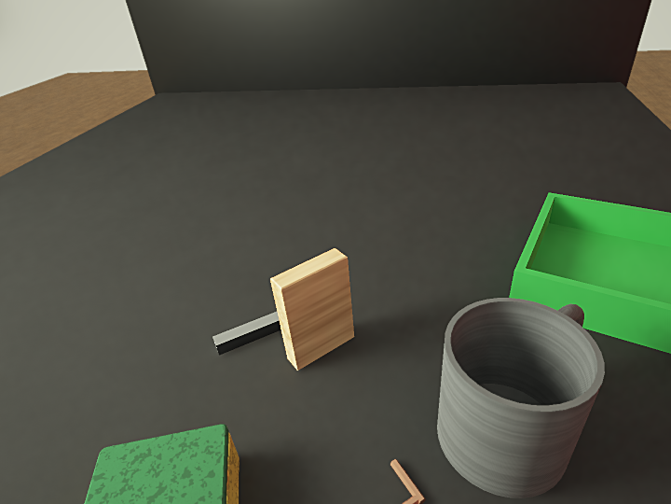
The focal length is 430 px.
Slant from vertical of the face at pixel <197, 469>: 90°
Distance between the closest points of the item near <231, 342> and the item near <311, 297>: 2.8 cm
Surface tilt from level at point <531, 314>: 90°
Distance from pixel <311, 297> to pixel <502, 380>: 13.5 cm
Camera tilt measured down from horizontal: 35°
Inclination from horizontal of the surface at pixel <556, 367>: 90°
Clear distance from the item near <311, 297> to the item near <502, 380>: 8.4 cm
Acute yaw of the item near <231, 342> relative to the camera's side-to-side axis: 27°
